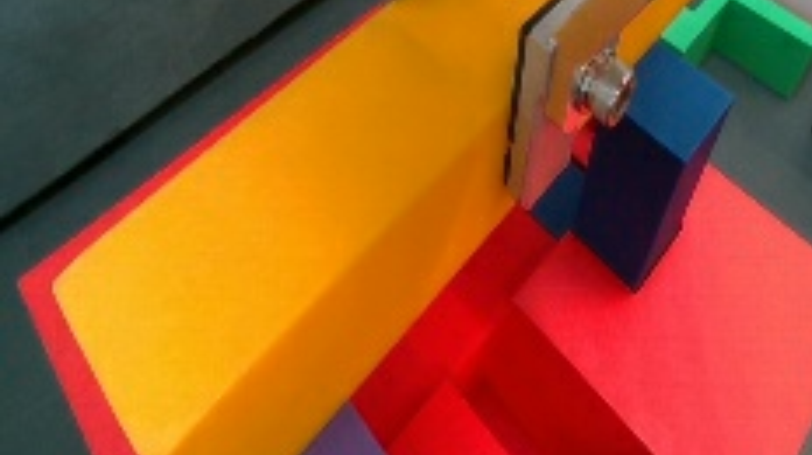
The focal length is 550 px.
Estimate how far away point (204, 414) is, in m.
0.087
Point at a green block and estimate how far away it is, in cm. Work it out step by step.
Position in the image: (736, 22)
Edge pixels: (696, 8), (803, 75)
Size in pixels = sqrt((803 - 696)^2 + (75 - 8)^2) = 126 px
Actual size: about 6.9 cm
Depth = focal length * actual size / size in pixels = 550 * 6.9 / 126 = 30.1 cm
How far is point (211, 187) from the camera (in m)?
0.108
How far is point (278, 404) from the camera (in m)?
0.101
